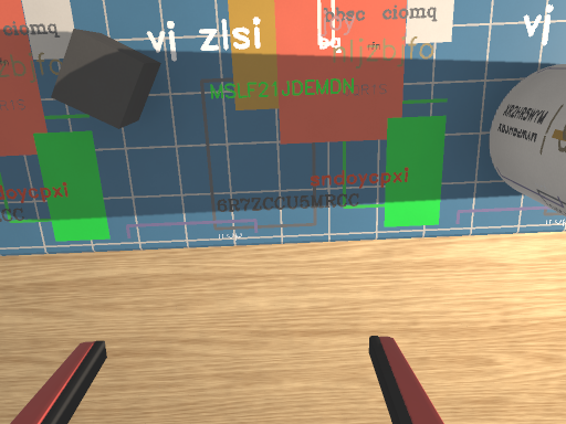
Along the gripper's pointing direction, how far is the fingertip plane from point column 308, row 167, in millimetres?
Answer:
136 millimetres.
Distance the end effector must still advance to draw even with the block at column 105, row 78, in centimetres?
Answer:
10.4 centimetres.
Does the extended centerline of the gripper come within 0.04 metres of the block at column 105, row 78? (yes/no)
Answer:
No.
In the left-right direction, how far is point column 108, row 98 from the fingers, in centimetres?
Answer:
Left by 6.1 centimetres.
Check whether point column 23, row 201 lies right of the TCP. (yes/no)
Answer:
No.
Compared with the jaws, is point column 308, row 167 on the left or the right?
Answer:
Right.
